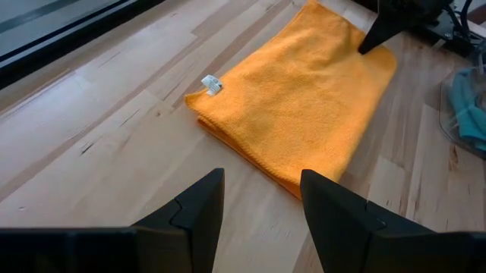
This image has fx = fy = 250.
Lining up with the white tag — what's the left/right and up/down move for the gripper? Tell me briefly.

Correction is 4.8cm to the left and 2.0cm up.

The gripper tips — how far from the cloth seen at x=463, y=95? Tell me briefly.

Estimated at 38.4cm.

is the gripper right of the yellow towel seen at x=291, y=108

no

